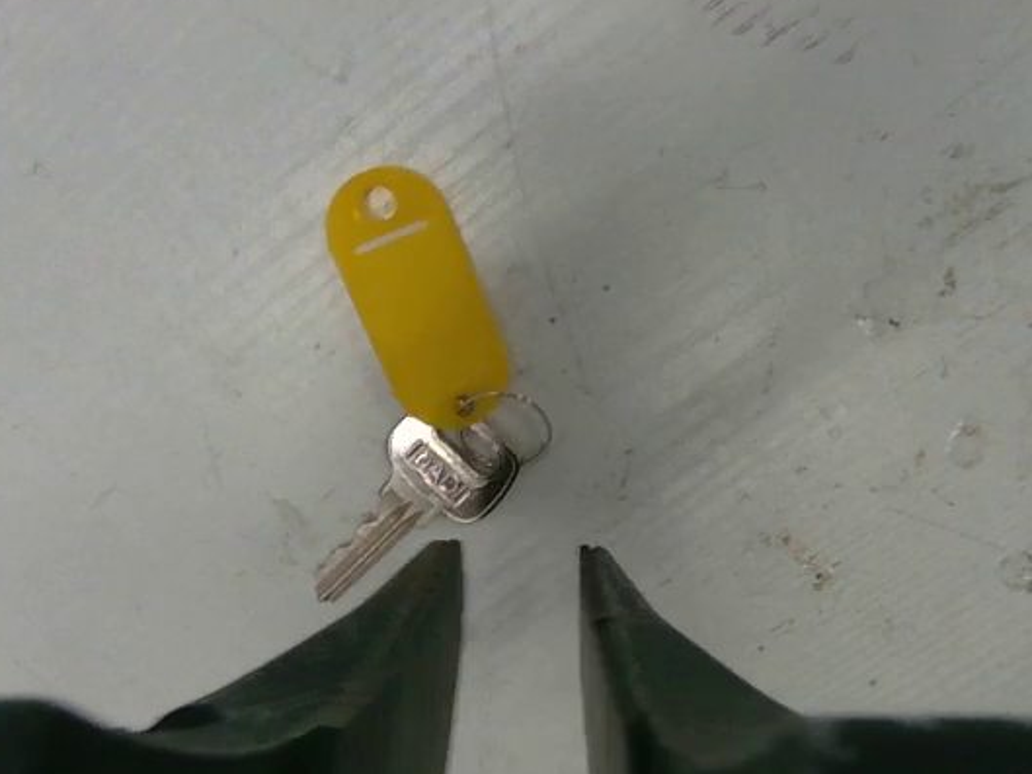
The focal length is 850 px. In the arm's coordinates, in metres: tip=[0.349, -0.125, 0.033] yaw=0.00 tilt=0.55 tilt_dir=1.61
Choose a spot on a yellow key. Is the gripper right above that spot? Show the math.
Yellow key: pixel (391, 229)
Going straight down, the gripper lands at: (528, 507)
Gap right in the image ≈ -0.024 m
Gap up in the image ≈ 0.055 m
Image right, in the arm's axes = (cos(yaw), sin(yaw)) = (cos(0.00), sin(0.00)) = (1.000, 0.000)
Image up, in the arm's axes = (-sin(yaw), cos(yaw)) = (0.000, 1.000)
Move = gap right × image right + gap up × image up = -0.024 × (1.000, 0.000) + 0.055 × (0.000, 1.000) = (-0.024, 0.055) m
Target = tip + move = (0.349, -0.125) + (-0.024, 0.055) = (0.325, -0.070) m
Length of the move = √((-0.024)² + 0.055²) = 0.060 m
Lined up (within 0.02 m)? 0.060 ≥ 0.02, so no
